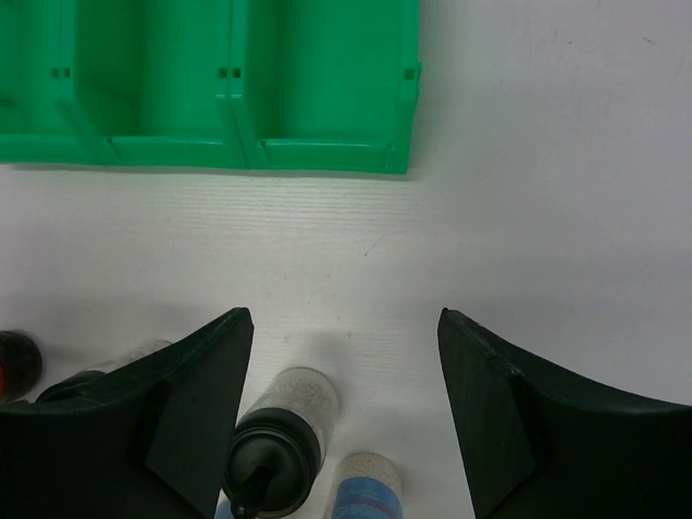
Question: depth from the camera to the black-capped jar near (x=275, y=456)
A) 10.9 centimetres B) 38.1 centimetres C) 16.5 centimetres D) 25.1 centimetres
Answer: D

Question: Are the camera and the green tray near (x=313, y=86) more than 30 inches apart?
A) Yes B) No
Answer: B

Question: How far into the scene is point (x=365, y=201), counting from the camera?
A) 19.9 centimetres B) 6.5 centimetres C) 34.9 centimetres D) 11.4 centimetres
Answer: C

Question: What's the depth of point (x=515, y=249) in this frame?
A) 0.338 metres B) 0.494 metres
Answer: A

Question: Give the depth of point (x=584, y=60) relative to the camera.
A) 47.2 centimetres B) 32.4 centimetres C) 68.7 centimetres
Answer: B

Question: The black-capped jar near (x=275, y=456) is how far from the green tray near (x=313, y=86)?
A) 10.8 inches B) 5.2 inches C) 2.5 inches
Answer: A

